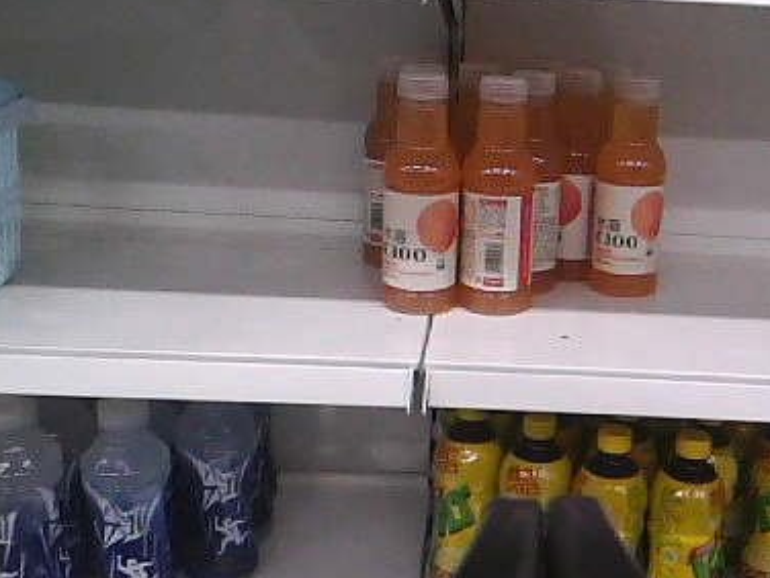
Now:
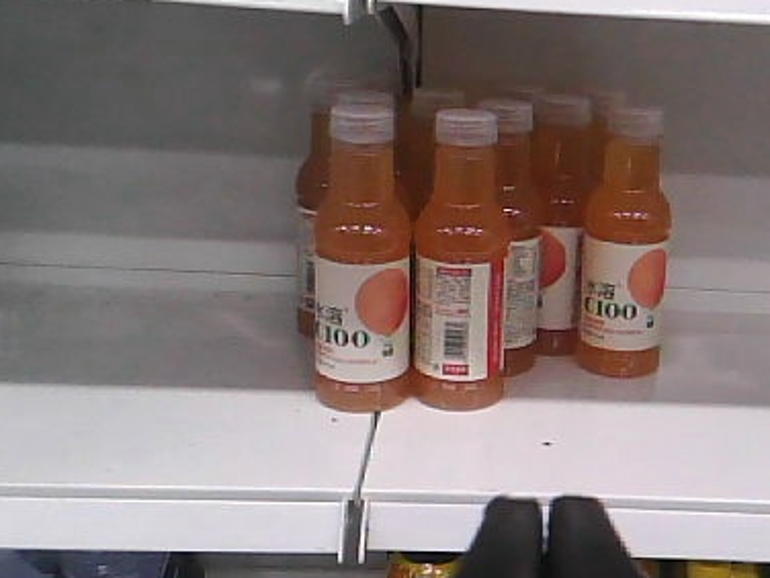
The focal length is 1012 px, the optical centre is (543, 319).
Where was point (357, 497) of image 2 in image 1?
[420, 367]
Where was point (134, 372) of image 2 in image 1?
[238, 285]
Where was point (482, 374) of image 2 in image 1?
[514, 286]
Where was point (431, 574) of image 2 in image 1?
[469, 456]
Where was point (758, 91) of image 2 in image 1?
[741, 68]
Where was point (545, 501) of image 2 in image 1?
[564, 370]
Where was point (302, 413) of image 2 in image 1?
[372, 313]
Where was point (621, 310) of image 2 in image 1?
[625, 240]
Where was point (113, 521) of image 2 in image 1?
[239, 380]
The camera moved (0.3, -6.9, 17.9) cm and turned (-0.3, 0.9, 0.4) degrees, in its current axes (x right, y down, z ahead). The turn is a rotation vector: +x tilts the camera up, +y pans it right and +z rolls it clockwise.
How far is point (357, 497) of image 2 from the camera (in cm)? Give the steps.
In image 1: (420, 367)
Lens distortion: small
With the camera's turn undone = (420, 367) rotated by (0.3, -0.9, -0.4) degrees = (404, 363)
Shift in y = 363 - 497 = -134 px
Pixels from centre = 363 - 319 = 44 px
Depth = (focal length * move down - pixels from centre * move ahead) / shift = (1012 * (-6.9) - 44 * 17.9) / (-134) = (-6982.8 - 787.6) / (-134) = -7770.4 / (-134) = 58.0 cm
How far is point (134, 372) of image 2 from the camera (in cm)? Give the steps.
In image 1: (238, 285)
Lens distortion: small
With the camera's turn undone = (238, 285) rotated by (0.3, -0.9, -0.4) degrees = (220, 282)
Shift in y = 282 - 372 = -90 px
Pixels from centre = 282 - 319 = -37 px
Depth = (focal length * move down - pixels from centre * move ahead) / shift = (1012 * (-6.9) - (-37) * 17.9) / (-90) = (-6982.8 - (-662.3)) / (-90) = -6320.5 / (-90) = 70.2 cm
